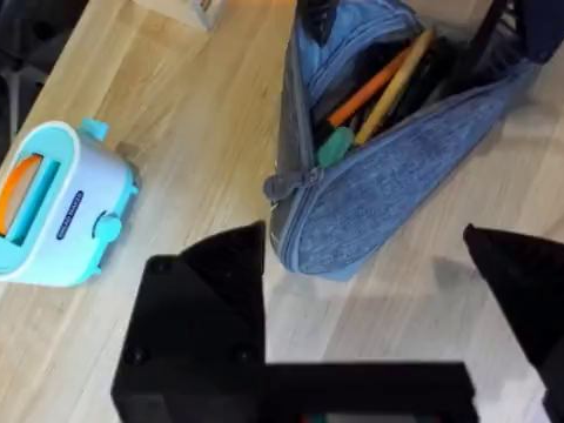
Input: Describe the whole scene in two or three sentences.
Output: A light wooden surface is seen from above, with black gripper parts in the foreground. An open denim pouch holding pens or pencils lies near the top, and a white and turquoise toy toaster stands at the left. A dark, unclear area fills the top left corner.
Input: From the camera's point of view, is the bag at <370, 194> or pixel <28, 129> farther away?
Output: pixel <28, 129>
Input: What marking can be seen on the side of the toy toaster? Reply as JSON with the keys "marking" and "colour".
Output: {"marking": "a small narrow label with lettering", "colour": "dark with lighter lettering"}
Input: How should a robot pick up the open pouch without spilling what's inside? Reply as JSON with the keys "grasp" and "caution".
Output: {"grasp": "pinch the fabric body gently and keep the opening facing up", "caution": "the zip is open, so tipping it could let the contents fall out"}
